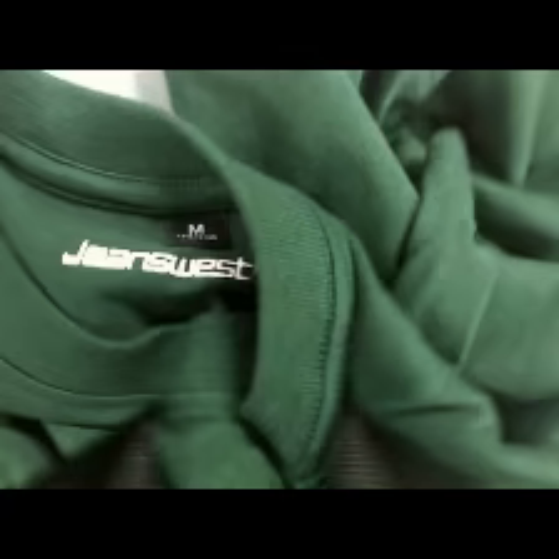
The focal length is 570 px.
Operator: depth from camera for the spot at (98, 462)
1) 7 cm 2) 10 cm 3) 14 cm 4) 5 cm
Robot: 3
